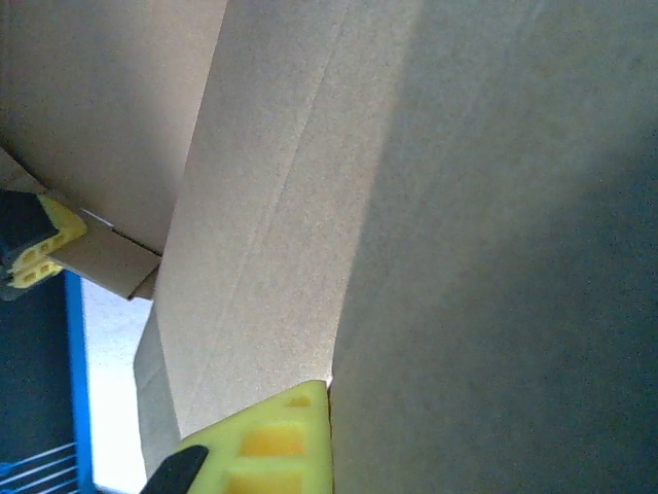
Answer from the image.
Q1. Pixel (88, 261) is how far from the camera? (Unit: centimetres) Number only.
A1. 29.6

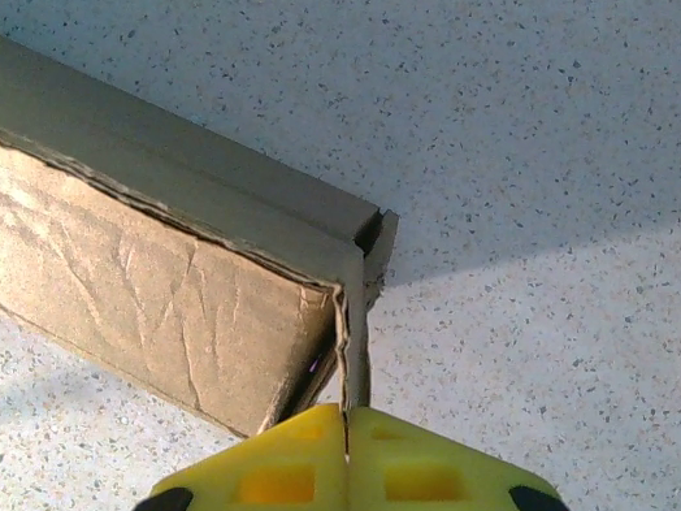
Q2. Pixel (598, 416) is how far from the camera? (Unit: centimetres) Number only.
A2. 27.6

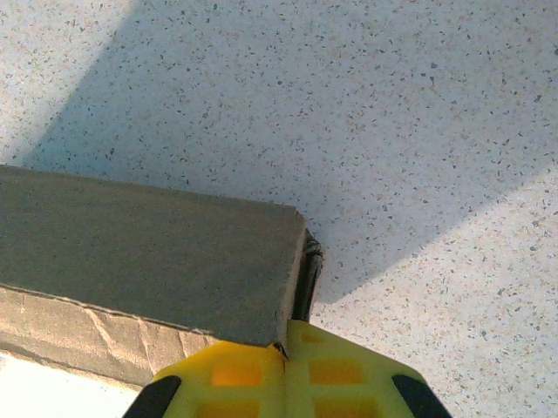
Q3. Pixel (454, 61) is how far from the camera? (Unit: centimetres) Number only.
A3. 23.6

